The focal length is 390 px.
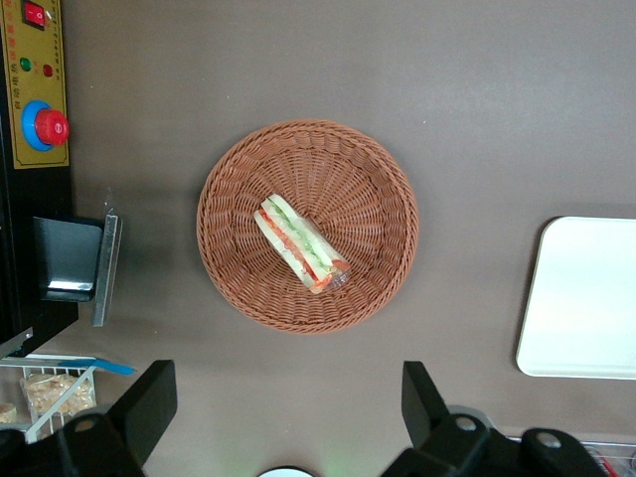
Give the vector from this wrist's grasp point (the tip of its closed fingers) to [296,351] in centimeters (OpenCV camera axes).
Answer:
(-2.7, 12.2, 46.1)

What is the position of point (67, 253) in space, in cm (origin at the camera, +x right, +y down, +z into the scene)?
(-32.9, 1.3, 49.7)

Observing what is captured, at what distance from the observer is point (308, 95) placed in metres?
0.52

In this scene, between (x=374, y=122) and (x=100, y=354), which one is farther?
(x=100, y=354)

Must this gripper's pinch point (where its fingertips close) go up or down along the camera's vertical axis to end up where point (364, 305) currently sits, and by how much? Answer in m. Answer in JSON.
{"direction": "down", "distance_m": 0.035}

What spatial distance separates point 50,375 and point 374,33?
0.70 metres

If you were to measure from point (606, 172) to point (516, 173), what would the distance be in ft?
0.42

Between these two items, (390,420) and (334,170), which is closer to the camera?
(334,170)

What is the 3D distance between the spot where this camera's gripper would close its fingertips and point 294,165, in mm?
398

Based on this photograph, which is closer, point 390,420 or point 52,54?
point 52,54

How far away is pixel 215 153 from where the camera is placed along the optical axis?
0.54 metres

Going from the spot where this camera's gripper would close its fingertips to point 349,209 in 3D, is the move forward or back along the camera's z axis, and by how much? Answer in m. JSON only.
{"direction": "forward", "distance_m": 0.376}

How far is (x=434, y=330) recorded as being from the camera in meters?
0.61

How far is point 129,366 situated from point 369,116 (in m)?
0.55

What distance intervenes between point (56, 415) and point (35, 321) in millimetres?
238

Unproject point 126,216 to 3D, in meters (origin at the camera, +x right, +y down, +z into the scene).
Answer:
(-0.284, -0.040, 0.562)

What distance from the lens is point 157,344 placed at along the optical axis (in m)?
0.62

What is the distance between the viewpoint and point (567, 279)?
0.58m

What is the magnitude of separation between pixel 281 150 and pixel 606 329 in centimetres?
57.7

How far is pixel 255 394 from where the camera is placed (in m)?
0.65

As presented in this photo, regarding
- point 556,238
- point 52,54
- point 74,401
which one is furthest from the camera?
point 74,401

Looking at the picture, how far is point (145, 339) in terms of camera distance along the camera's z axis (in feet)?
2.03

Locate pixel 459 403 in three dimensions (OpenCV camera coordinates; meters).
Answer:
(0.236, 0.272, 0.651)

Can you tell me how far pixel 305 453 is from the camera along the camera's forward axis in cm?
68.3

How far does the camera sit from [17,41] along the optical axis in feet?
1.35

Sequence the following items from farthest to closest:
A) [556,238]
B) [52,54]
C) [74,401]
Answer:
[74,401] → [556,238] → [52,54]

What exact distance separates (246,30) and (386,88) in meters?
0.20
